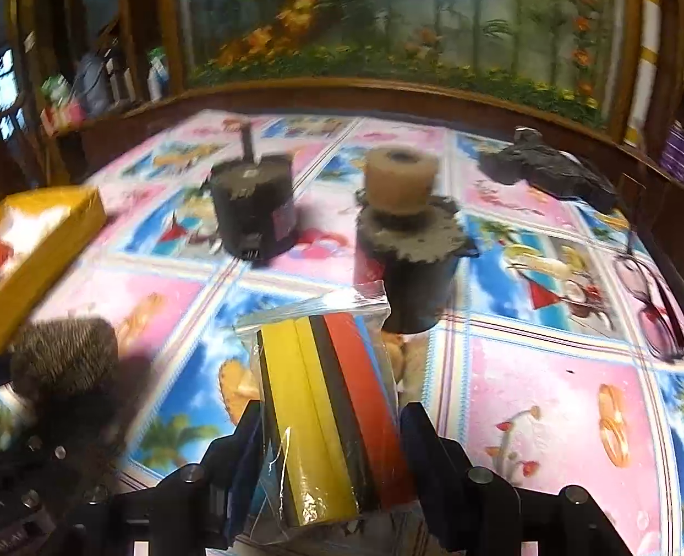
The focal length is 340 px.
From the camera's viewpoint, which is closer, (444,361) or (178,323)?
(444,361)

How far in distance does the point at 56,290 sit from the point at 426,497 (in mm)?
319

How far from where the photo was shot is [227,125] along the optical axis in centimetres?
55.0

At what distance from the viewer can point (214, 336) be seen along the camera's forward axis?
18.6 centimetres

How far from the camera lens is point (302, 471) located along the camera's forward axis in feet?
0.294

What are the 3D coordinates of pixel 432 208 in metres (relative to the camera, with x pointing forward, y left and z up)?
(0.185, -0.051, 0.040)

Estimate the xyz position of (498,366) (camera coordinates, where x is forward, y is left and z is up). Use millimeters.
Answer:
(169, -88, -47)

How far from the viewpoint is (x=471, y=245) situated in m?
0.163

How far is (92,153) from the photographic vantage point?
52.14 inches

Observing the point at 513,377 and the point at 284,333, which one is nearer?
the point at 284,333

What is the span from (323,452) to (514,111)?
1.269 meters

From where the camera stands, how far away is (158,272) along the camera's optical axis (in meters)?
0.234

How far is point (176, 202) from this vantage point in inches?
12.72

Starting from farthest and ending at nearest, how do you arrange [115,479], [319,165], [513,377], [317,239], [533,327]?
[319,165] → [317,239] → [533,327] → [513,377] → [115,479]

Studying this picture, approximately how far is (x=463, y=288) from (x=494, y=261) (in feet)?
0.154

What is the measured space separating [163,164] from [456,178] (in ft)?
1.284

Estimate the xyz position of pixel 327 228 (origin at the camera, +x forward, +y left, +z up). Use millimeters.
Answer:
(270, 11, 40)

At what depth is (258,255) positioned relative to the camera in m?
0.225

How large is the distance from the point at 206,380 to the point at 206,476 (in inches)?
4.13

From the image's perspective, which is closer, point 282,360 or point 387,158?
point 282,360

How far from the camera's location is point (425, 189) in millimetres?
145

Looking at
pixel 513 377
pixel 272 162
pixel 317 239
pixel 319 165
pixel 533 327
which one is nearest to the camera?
pixel 513 377

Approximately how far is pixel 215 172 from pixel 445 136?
1.297 feet
